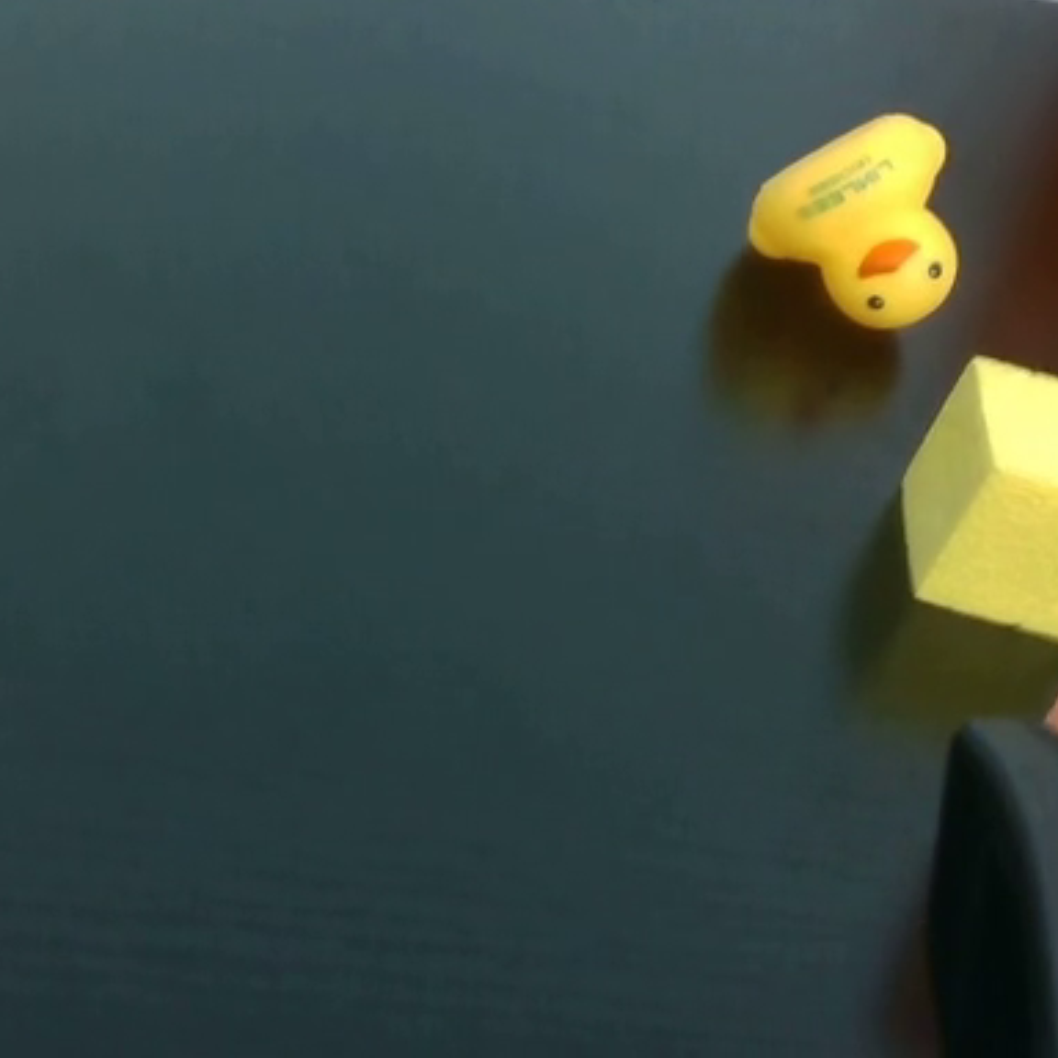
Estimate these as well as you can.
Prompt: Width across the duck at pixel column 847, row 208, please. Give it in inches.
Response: 1.8 in

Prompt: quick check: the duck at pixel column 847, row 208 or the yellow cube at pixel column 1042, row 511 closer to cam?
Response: The yellow cube

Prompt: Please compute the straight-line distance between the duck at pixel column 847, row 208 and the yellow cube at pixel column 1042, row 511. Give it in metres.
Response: 0.101 m

